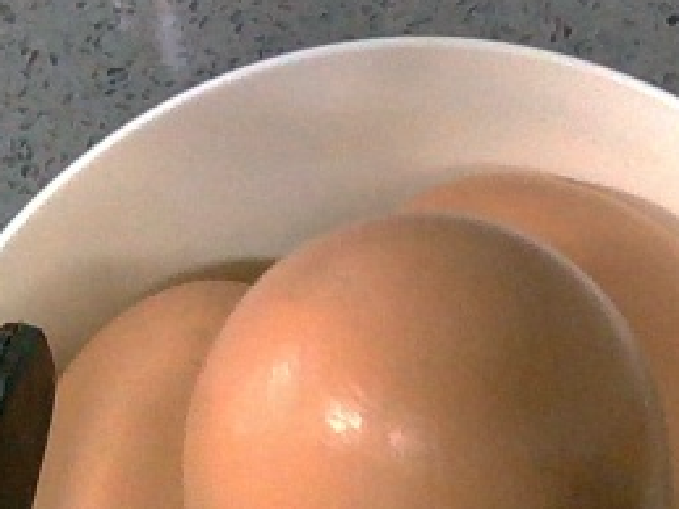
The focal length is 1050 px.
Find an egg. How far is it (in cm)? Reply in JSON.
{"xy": [428, 476], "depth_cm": 7.5}
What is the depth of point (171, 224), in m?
0.129
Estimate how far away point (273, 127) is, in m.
0.131
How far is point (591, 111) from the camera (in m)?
0.127
